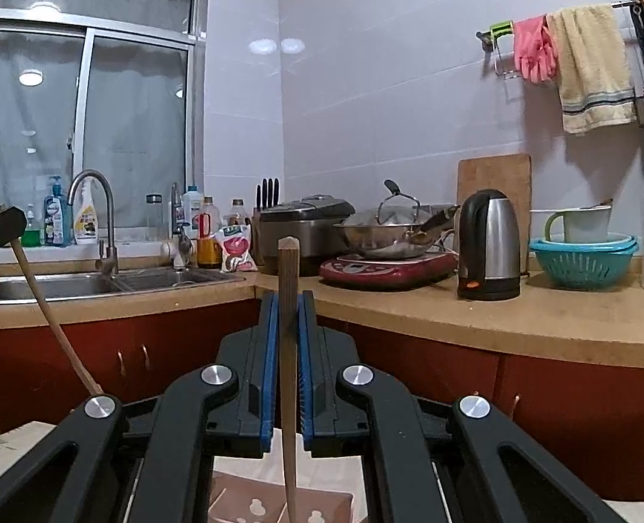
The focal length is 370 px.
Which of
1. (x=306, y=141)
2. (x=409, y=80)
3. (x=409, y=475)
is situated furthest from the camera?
(x=306, y=141)

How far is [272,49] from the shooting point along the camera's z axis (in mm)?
1721

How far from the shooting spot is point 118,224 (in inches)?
56.71

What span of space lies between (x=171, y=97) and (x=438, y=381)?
5.482ft

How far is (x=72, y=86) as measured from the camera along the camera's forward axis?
1238 mm

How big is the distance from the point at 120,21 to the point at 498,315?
6.374ft

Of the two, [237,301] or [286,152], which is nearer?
[237,301]

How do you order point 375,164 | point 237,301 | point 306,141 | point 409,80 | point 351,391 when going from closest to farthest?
1. point 351,391
2. point 237,301
3. point 409,80
4. point 375,164
5. point 306,141

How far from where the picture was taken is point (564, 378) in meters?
0.485

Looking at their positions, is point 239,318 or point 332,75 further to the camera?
point 332,75

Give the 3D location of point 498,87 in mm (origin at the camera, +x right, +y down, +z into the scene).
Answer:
(581, -530, 1003)

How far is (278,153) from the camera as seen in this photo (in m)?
1.796

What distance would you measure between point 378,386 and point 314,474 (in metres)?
0.547

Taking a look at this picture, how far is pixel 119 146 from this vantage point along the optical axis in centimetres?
142.9

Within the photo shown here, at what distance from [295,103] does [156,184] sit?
78.2cm

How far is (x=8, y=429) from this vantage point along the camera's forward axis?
0.604m

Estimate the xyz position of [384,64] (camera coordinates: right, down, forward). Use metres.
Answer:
(0.261, -0.764, 1.310)

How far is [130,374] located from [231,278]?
1.503 ft

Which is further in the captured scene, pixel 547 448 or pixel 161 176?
pixel 161 176

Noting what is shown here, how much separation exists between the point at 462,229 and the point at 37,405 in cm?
105.5

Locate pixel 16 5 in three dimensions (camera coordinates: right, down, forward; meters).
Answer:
(-1.410, -1.139, 0.967)

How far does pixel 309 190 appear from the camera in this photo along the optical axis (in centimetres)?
170.3

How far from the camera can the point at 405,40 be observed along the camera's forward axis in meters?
1.214
